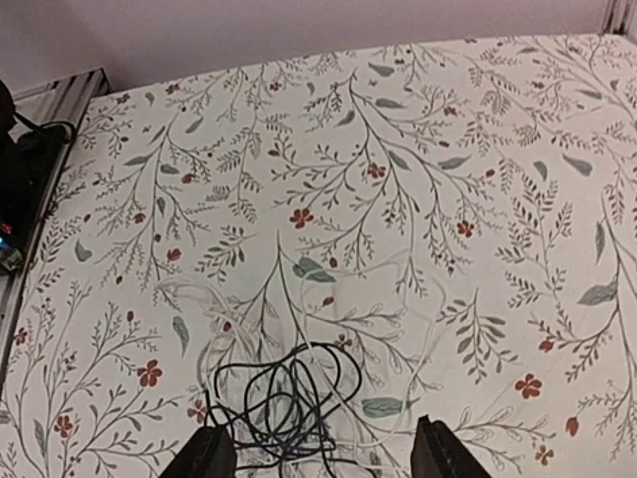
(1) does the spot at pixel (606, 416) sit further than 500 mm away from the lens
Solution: no
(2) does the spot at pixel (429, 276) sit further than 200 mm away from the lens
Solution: yes
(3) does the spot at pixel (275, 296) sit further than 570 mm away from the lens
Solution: no
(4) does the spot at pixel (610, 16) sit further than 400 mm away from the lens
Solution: yes
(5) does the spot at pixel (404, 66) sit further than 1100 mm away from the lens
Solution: no
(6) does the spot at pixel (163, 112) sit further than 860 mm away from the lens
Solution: no
